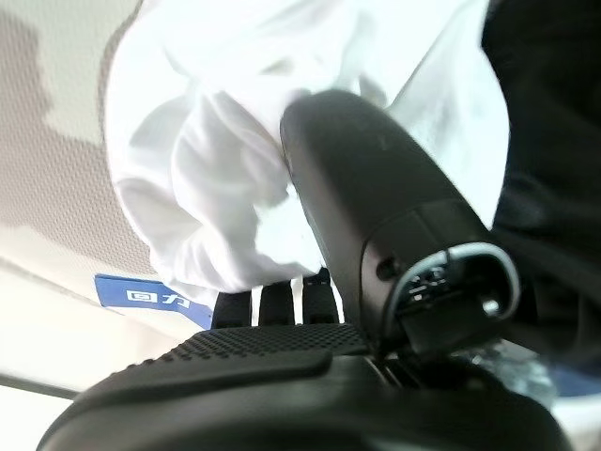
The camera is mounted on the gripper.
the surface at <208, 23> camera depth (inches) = 4.2
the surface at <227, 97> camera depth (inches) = 4.4
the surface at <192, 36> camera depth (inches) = 4.3
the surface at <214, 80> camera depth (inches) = 4.4
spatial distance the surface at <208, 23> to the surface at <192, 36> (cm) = 0.7
